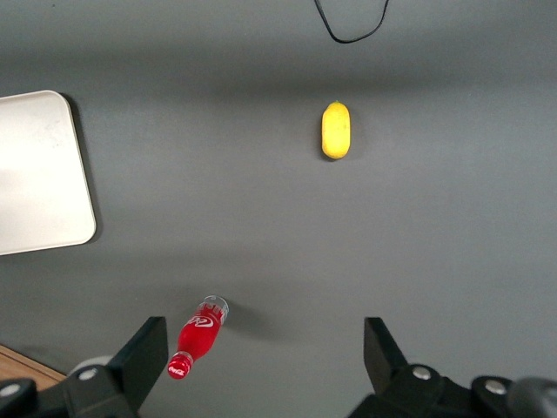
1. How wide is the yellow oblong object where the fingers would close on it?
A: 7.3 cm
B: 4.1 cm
B
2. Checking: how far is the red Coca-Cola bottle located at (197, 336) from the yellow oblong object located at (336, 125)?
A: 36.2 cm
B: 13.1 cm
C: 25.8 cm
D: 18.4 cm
A
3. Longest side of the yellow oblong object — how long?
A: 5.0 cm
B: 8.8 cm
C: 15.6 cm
B
